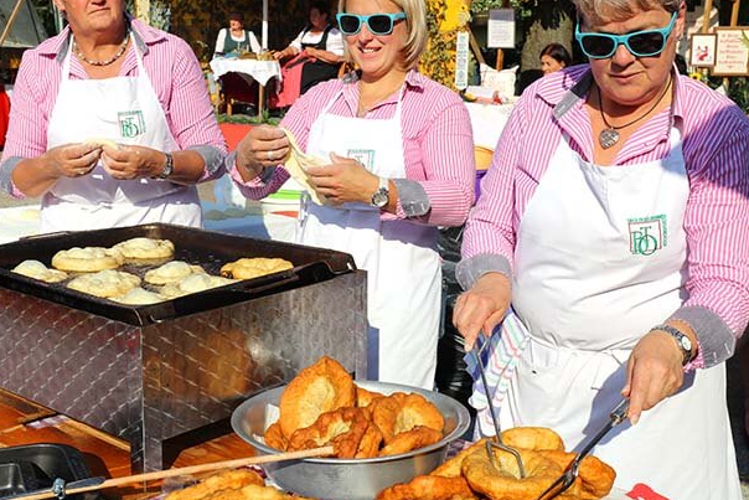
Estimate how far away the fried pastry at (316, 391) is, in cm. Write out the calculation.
Endpoints: (276, 423), (356, 386)
Actual size ~ 15.0 cm
Size in the image = sqrt((356 - 276)**2 + (423 - 386)**2) = 88 px
Focal length ~ 950 px
Depth = focal length * actual size / size in the image = 950 * 15.0 / 88 = 161.9 cm
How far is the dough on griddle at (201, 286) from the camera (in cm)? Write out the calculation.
Endpoints: (162, 296), (231, 279)
Actual size ~ 17.1 cm
Size in the image = sqrt((231 - 162)**2 + (296 - 279)**2) = 71 px
Depth = focal length * actual size / size in the image = 950 * 17.1 / 71 = 228.8 cm
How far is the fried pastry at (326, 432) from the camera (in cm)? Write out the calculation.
Endpoints: (288, 438), (382, 438)
Actual size ~ 14.7 cm
Size in the image = 382 - 288 = 94 px
Depth = focal length * actual size / size in the image = 950 * 14.7 / 94 = 148.6 cm
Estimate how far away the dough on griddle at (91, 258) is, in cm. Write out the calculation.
Endpoints: (51, 262), (122, 259)
Actual size ~ 19.0 cm
Size in the image = sqrt((122 - 51)**2 + (262 - 259)**2) = 71 px
Depth = focal length * actual size / size in the image = 950 * 19.0 / 71 = 254.2 cm
